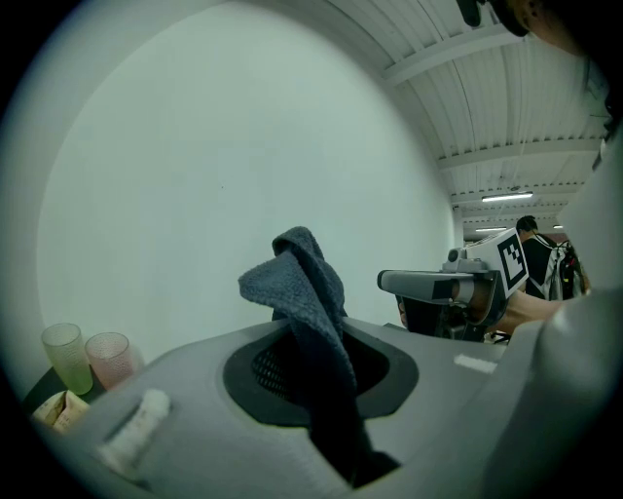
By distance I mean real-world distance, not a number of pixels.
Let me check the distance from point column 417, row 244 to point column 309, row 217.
0.833 m
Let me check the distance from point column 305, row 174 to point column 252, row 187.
0.146 m
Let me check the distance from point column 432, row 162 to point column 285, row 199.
2.345 m
